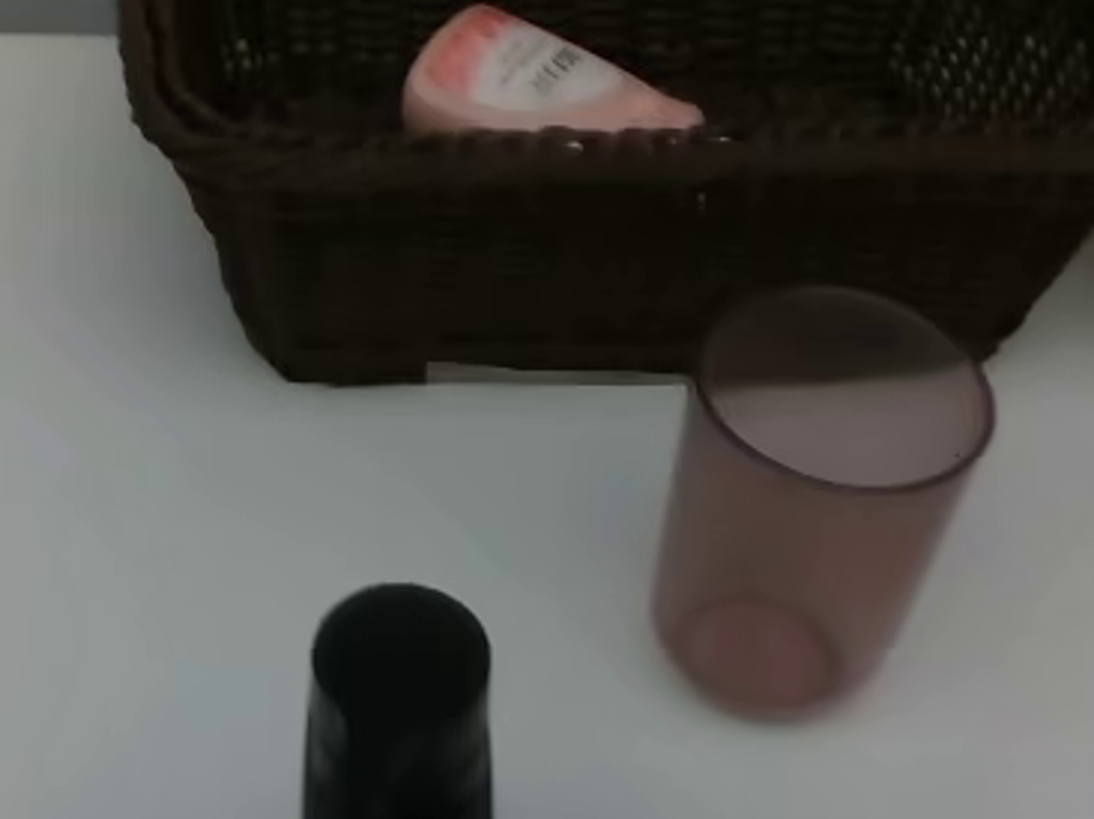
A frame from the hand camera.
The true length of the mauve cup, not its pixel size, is 11.0cm.
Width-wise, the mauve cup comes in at 6.2cm.
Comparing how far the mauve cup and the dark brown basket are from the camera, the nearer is the mauve cup.
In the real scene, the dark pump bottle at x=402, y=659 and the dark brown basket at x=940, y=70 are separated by 43.3cm, point to point.
